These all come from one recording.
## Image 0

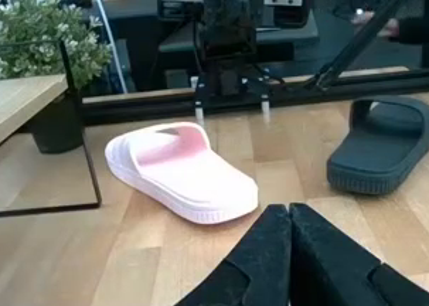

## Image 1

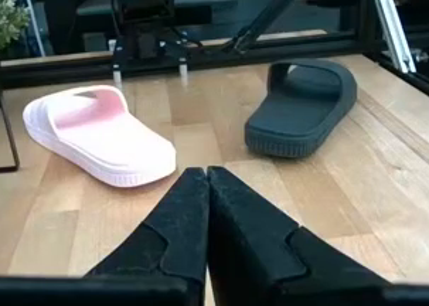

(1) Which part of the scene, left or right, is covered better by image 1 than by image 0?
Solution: right
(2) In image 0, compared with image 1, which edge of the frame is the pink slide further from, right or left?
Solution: left
